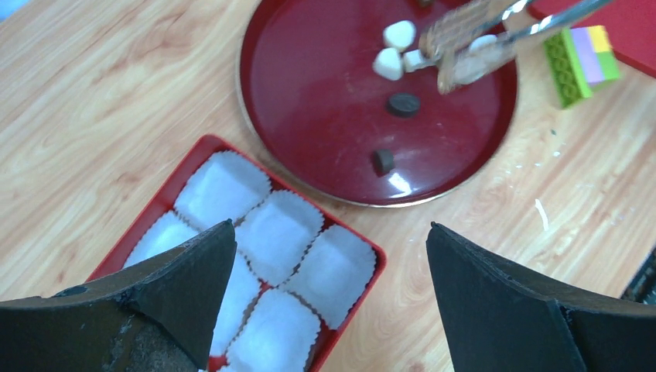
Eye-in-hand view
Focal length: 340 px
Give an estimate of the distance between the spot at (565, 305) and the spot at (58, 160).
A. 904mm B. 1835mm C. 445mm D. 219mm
C
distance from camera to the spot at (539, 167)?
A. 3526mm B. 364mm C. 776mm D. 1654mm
B
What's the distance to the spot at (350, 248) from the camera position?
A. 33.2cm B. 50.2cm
A
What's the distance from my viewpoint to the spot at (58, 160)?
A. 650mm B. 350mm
B
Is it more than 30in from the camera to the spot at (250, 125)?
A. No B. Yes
A
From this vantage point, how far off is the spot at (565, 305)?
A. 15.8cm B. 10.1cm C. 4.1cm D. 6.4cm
D
